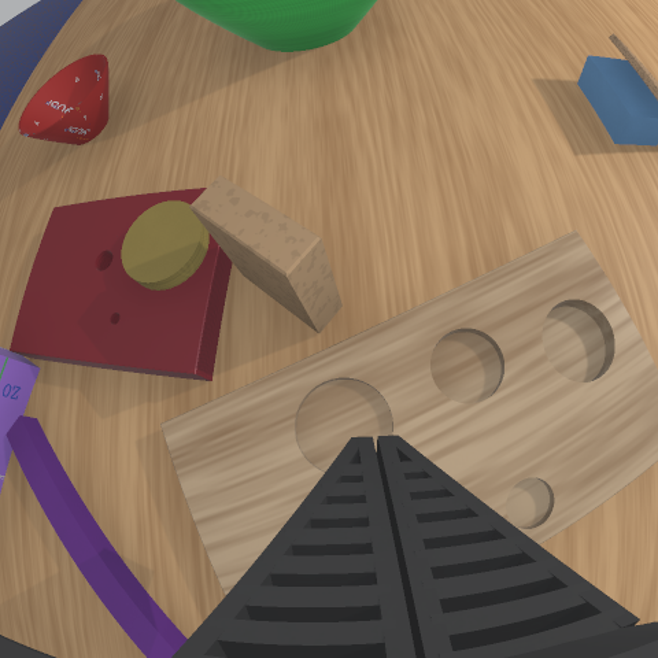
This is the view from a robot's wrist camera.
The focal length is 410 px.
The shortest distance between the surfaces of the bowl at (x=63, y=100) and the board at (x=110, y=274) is 5.4 cm.
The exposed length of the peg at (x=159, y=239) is 0.9 cm.
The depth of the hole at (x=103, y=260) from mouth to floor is 1.0 cm.
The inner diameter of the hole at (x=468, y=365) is 2.9 cm.
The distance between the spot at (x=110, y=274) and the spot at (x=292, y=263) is 11.4 cm.
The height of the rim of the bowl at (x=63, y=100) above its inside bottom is 3.9 cm.
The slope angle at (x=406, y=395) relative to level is 0 degrees.
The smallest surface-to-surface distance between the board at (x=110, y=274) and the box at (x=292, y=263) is 0.7 cm.
